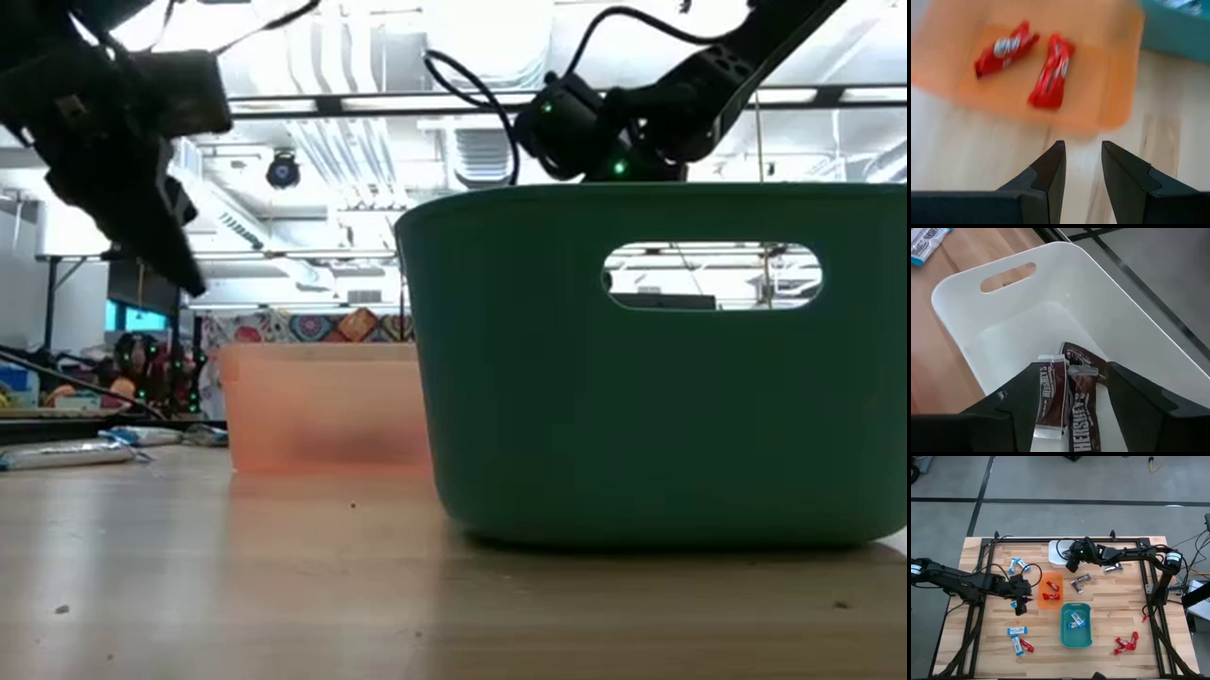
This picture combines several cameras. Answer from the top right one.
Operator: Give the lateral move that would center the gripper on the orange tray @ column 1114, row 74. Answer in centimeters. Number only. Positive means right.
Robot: 4.2
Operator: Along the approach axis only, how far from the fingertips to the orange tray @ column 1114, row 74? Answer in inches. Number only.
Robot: 5.0
